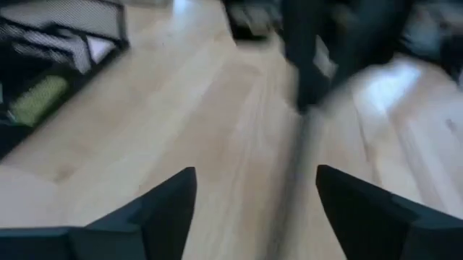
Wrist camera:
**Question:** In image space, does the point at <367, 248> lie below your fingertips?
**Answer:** Yes.

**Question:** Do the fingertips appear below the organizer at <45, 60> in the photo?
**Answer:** Yes.

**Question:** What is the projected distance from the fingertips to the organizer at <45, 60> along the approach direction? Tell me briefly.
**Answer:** Around 12.4 cm forward.

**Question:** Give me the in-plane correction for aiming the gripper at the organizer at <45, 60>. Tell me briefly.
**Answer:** 18.2 cm to the left and 4.5 cm up.

